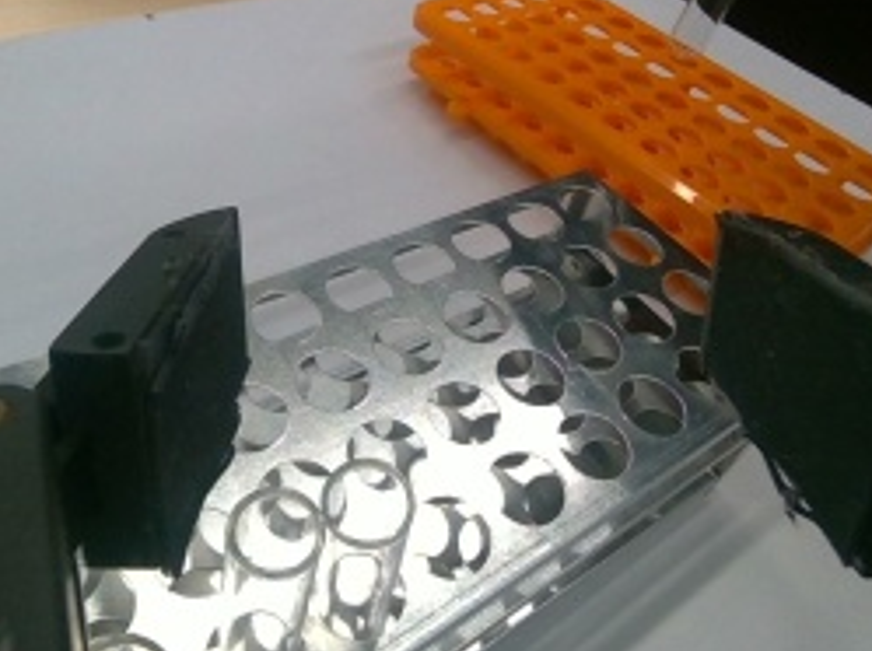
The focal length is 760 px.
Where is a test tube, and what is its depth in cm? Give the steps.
Pixel: (365, 495)
Edge pixels: (320, 560), (396, 571)
Apparent span = √((396 - 320)² + (571 - 560)²) = 77 px
Physical span ≈ 1.6 cm
Distance = focal length · physical span / apparent span = 760 · 1.6 / 77 = 15.8 cm
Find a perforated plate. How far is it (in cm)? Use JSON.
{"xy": [474, 351], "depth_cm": 20.2}
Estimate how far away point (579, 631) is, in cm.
22.7
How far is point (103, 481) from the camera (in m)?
0.073
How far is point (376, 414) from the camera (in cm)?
18.3
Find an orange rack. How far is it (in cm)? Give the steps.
Pixel: (544, 68)
Edge pixels: (429, 4), (860, 250)
Apparent span = √((860 - 429)² + (250 - 4)²) = 496 px
Physical span ≈ 24.0 cm
Distance = focal length · physical span / apparent span = 760 · 24.0 / 496 = 36.8 cm
